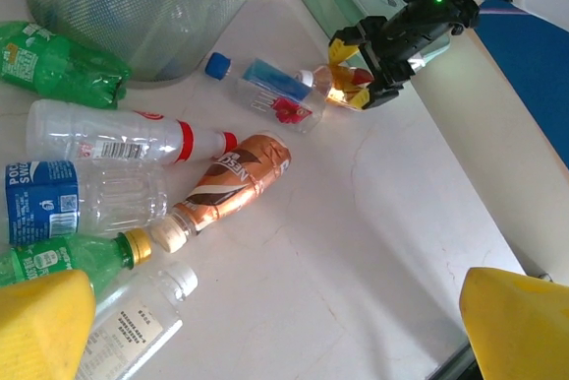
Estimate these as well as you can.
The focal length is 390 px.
From the lens, the plastic bottle at (69, 131) is about 319 millimeters away.
The length of the plastic bottle at (69, 131) is about 204 millimeters.
Seen from the camera, of the white-capped bottle at (34, 202) and the green bottle at (40, 61) the further one is the green bottle.
The span of the plastic bottle at (69, 131) from edge to edge is 45 millimeters.
